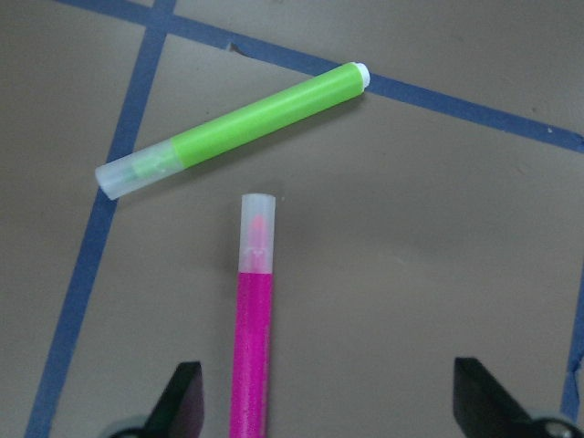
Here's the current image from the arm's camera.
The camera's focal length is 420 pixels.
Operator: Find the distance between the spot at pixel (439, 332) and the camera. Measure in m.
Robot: about 0.203 meters
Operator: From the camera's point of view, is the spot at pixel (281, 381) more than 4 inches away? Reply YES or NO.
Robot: YES
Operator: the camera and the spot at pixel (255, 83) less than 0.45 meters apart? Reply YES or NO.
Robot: YES
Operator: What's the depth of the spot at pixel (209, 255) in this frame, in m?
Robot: about 0.195 meters
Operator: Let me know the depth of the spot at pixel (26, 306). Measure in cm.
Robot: about 18.5 centimeters
